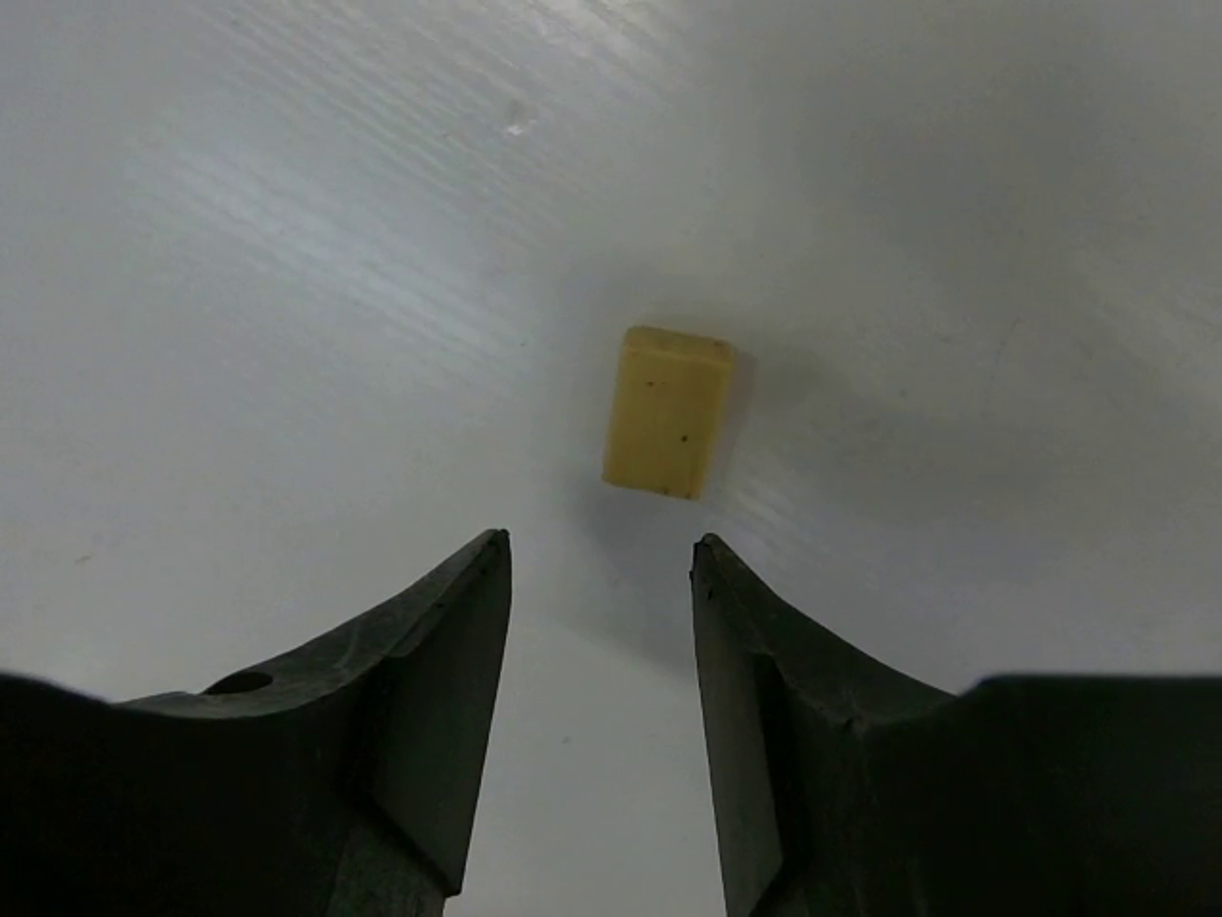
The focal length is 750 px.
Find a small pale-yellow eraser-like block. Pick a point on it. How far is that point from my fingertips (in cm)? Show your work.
Where the fingertips would meet: at (598, 549), depth ≈ 14.9 cm
Small pale-yellow eraser-like block: at (673, 383), depth ≈ 14.8 cm
Forward = object depth - fingertip depth = 14.8 - 14.9 = -0.1 cm
Right of the fingertips ≈ 1.5 cm
Down from the fingertips ≈ -3.3 cm
Straight-line distance = sqrt(forward^2 + right^2 + down^2) = sqrt((-0.1)^2 + 1.5^2 + (-3.3)^2) = 3.6 cm
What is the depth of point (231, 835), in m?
0.05
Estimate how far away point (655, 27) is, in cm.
12.9
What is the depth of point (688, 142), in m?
0.14
